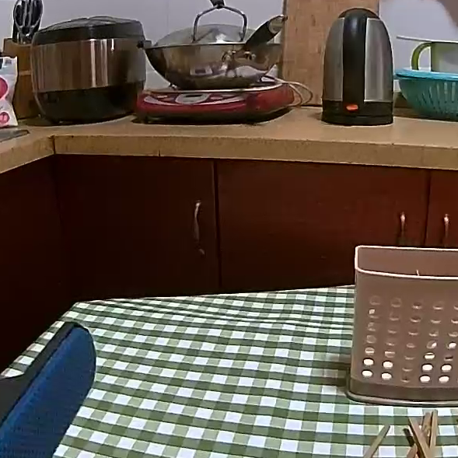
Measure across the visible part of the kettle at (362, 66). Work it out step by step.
True size ≈ 14.1 cm
Edges: (323, 66), (392, 66)
Size in pixels = 392 − 323 = 69 px
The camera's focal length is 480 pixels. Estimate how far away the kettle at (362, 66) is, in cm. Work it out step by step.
Distance from the camera = focal length × true size / size in pixels = 480 × 14.1 / 69 = 98.1 cm
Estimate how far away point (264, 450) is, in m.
0.380
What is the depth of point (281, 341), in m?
0.550
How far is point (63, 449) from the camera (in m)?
0.355
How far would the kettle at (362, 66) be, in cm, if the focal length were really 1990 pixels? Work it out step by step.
Distance from the camera = focal length × true size / size in pixels = 1990 × 14.1 / 69 = 406.7 cm
